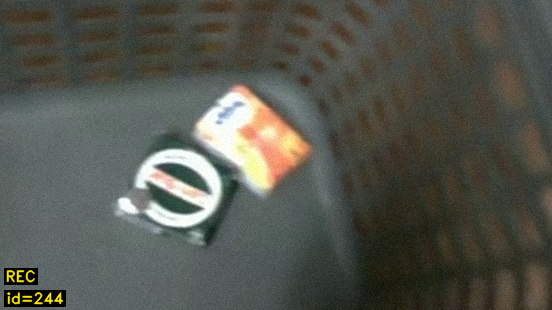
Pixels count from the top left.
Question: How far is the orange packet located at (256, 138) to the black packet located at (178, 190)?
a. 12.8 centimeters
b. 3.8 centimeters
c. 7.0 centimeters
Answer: c

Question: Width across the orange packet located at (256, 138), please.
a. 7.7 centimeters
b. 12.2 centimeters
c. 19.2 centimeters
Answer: a

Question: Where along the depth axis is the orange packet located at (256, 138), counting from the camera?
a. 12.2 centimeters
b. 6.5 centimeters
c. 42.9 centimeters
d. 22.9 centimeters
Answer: c

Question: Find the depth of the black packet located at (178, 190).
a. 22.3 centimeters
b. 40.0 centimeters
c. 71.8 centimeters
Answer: b

